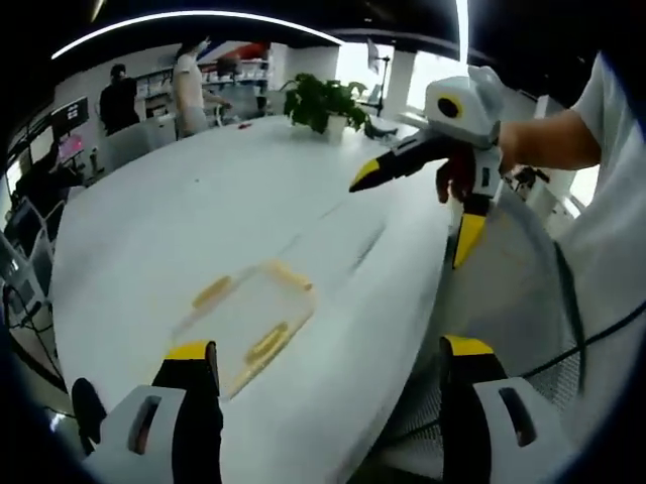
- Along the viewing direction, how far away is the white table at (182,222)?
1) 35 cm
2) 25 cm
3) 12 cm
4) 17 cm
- 1)
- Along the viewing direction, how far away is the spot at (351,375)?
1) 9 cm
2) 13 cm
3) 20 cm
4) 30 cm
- 3)
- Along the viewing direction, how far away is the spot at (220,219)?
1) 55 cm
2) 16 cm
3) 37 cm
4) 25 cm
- 3)
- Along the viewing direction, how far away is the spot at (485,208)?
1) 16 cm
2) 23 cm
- 1)
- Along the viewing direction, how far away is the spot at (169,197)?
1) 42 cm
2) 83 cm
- 1)
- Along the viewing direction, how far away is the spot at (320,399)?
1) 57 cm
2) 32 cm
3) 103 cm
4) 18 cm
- 4)
